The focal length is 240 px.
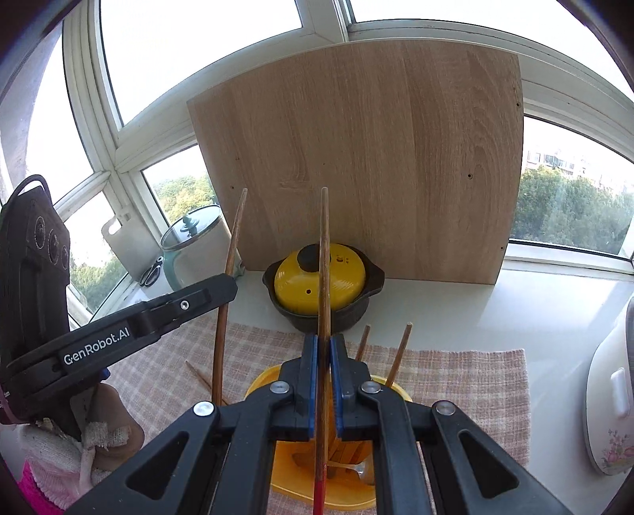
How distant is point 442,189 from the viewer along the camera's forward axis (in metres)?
0.316

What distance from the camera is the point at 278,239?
0.481m

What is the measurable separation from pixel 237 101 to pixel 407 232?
36.0 cm

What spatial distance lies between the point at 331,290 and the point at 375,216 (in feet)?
0.482

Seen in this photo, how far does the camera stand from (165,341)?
448 mm

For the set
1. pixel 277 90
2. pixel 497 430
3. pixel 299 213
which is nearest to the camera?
pixel 497 430

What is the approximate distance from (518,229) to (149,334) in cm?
60.4

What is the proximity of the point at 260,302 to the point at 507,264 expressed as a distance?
53.0 centimetres

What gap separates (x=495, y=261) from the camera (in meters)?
0.356

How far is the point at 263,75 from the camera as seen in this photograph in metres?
0.271

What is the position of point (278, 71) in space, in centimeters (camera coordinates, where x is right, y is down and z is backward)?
(-5.9, -30.0, -26.3)

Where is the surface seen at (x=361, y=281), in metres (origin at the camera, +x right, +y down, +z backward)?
(0.063, 0.009, -0.358)

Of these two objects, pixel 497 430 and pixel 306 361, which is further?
pixel 497 430

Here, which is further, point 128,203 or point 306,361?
point 128,203

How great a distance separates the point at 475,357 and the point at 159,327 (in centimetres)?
37.7

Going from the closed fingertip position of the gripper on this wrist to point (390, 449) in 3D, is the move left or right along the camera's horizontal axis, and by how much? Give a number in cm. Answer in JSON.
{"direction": "right", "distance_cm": 1.8}

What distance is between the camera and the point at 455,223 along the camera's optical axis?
343 millimetres

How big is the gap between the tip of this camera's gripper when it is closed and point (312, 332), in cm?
26.3

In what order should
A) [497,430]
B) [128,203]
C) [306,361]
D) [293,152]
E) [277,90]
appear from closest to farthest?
[306,361] → [497,430] → [277,90] → [293,152] → [128,203]

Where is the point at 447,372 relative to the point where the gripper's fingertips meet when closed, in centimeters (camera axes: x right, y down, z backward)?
(18.2, 10.2, -16.5)

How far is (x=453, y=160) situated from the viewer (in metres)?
0.281

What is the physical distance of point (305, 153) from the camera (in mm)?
348

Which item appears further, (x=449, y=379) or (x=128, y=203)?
(x=128, y=203)

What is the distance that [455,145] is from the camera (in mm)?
267

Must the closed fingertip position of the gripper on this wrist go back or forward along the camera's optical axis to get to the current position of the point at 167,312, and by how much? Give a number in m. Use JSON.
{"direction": "back", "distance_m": 0.032}

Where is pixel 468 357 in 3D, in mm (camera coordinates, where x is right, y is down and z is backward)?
(223, 122, -298)

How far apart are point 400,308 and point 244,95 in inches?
17.50
